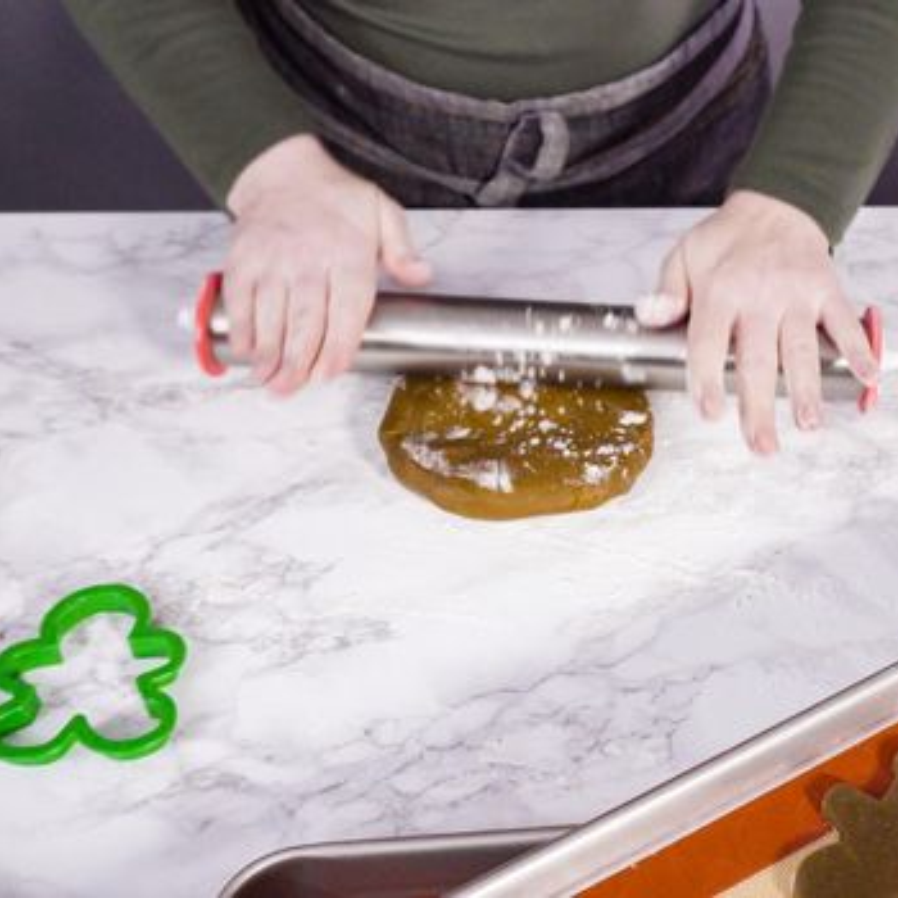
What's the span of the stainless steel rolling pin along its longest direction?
38.9 centimeters
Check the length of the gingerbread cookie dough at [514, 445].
15.0 centimeters
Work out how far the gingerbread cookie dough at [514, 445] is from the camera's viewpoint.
101.7 centimeters
